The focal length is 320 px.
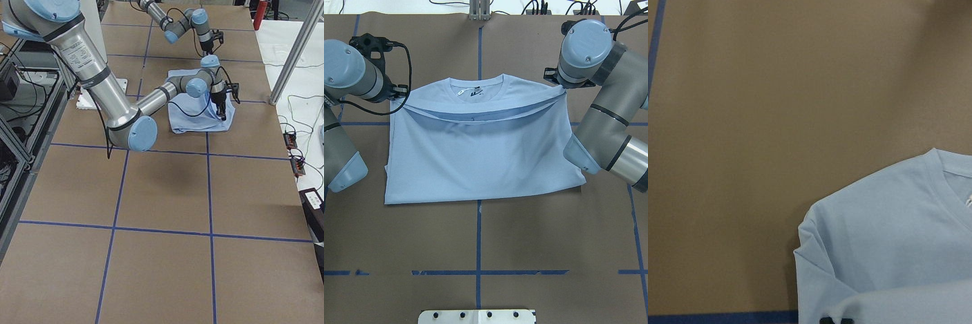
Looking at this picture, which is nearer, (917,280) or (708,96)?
(917,280)

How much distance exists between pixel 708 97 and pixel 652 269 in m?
0.16

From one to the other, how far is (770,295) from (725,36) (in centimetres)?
26.7

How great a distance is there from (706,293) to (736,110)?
16.6cm

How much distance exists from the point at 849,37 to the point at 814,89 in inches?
3.10

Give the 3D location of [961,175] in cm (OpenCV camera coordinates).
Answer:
(13.9, 1.3, 29.3)

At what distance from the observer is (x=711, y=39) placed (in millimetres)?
349

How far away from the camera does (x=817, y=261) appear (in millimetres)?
249

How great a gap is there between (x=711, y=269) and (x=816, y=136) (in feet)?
0.48

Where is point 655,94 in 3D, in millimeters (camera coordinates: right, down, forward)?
(-153, -66, 320)

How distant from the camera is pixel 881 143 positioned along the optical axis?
0.999 feet

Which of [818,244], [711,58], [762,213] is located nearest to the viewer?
[818,244]

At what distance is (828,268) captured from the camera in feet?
0.81

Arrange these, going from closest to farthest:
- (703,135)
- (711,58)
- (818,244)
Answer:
(818,244) < (703,135) < (711,58)

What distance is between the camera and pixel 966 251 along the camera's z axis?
0.27m

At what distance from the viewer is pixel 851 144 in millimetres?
303

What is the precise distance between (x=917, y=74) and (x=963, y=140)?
85mm

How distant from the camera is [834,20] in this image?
14.29 inches

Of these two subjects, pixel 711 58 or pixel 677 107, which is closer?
pixel 677 107

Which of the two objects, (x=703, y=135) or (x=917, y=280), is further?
(x=703, y=135)

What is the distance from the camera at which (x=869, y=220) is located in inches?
10.72

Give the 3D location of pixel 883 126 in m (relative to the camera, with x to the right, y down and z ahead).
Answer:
(0.071, -0.035, 0.312)

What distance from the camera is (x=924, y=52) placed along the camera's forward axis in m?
0.35
